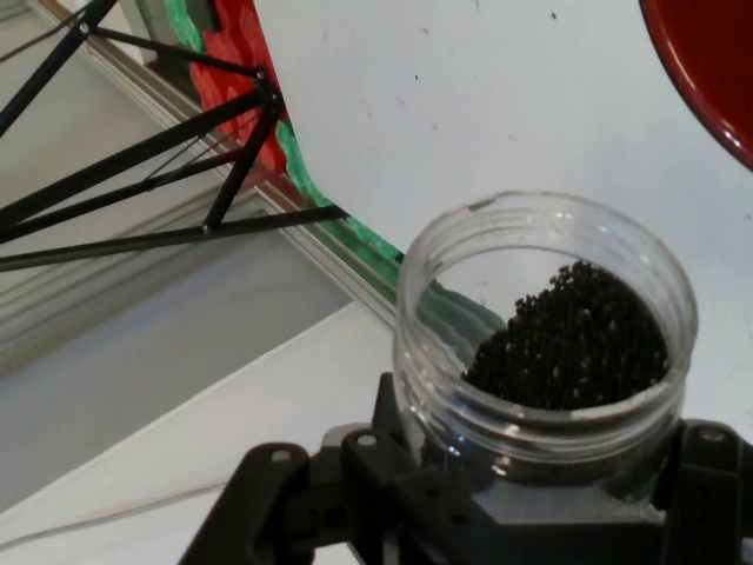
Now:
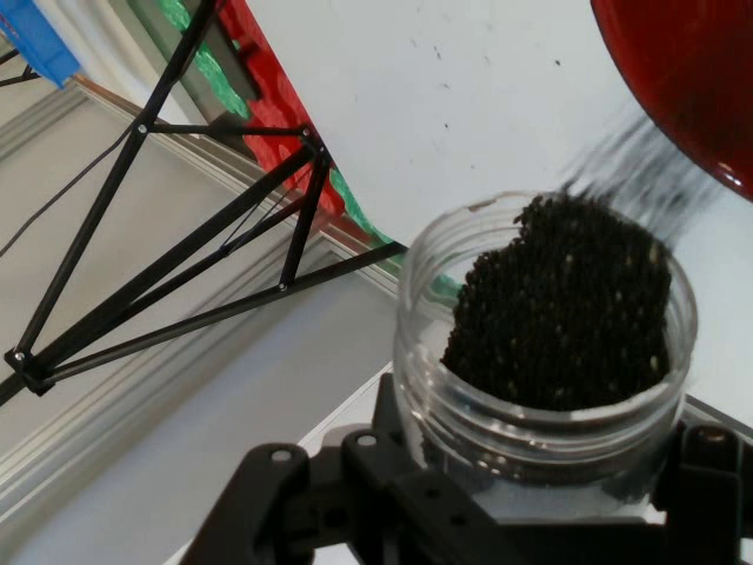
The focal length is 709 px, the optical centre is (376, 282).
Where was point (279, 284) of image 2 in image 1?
[203, 225]
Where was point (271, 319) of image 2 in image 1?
[184, 267]
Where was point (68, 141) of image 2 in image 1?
[0, 48]
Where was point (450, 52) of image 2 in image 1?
out of view
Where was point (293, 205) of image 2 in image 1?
[229, 154]
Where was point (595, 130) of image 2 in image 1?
[578, 101]
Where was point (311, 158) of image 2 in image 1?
[260, 103]
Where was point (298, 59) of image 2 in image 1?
out of view
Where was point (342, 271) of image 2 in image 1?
[272, 225]
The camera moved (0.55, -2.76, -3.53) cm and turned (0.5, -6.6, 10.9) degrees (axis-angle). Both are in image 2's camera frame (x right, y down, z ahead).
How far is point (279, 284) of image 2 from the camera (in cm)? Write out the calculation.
Same point in image 1: (203, 225)
Lens distortion: small
Without the rotation = (203, 225) rotated by (-0.5, 6.6, -10.9) degrees = (280, 258)
Parallax in y = 258 − 284 = -26 px
Pixels from centre = 258 − 282 = -24 px
Depth = (focal length × move down − pixels from centre × move ahead) ÷ parallax = (709 × (-2.76) − (-24) × (-3.53)) ÷ (-26) = (-1956.84 − 84.72) ÷ (-26) = -2041.56 ÷ (-26) = 78.5 cm
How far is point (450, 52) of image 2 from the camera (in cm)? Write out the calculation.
Same point in image 1: out of view, so can't triangulate
Depth by eye ≈ 44.1 cm
